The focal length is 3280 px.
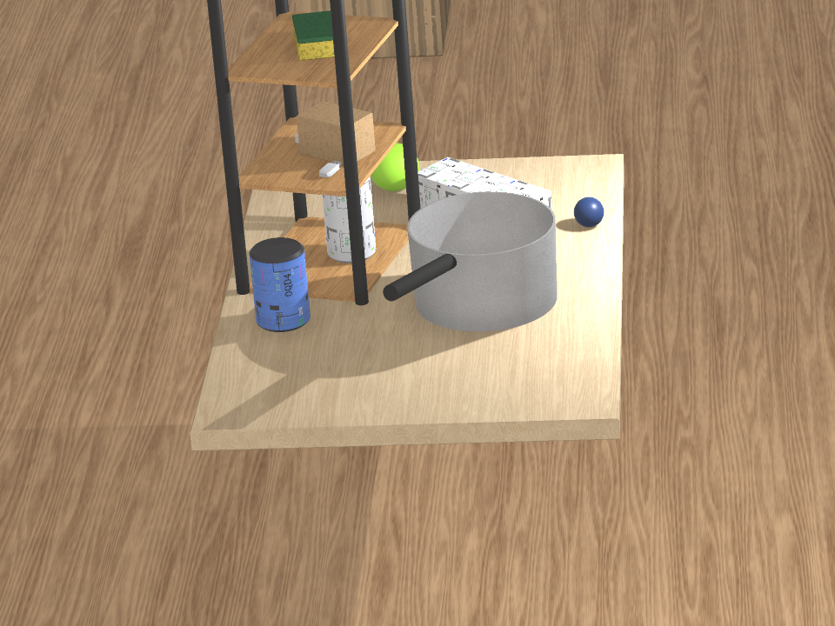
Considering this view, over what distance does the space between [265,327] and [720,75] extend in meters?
2.902

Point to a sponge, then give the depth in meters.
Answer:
(313, 35), 4.418 meters

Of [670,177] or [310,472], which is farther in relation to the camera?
[670,177]

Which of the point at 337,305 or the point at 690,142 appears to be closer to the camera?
the point at 337,305

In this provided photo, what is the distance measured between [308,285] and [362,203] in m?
0.136

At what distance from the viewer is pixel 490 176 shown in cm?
466.2

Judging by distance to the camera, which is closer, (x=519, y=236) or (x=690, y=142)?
(x=519, y=236)

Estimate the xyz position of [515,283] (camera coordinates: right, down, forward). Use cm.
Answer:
(13.0, -4.0, 435.8)

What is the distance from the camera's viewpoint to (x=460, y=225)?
14.827 feet

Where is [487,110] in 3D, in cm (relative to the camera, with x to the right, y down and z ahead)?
(15.0, -43.5, 705.0)

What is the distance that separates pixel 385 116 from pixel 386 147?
8.292 feet

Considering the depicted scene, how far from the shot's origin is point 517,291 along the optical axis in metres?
4.365

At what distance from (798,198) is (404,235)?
2058 mm

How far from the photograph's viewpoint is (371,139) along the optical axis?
451.5 cm

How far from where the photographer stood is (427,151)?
6.879m

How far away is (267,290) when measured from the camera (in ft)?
14.410

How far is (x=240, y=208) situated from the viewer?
4.476 metres

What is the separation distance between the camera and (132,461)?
5.772 m

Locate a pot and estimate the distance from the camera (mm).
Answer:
(481,262), 4333 mm
